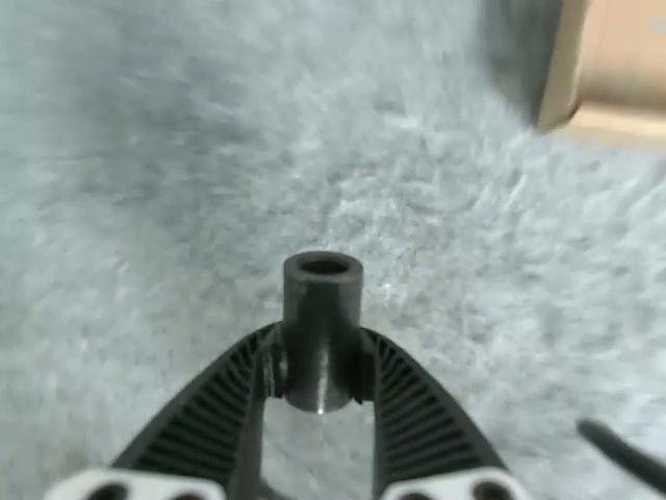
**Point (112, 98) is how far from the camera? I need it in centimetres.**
It's 22.1 centimetres away.

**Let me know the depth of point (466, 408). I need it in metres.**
Point (466, 408) sits about 0.223 metres away.

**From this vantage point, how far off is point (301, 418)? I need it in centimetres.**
Around 23.8 centimetres.

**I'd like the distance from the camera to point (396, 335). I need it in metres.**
About 0.222 metres.

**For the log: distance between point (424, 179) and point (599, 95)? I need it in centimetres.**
It's about 7.7 centimetres.

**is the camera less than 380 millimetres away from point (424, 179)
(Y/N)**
Y

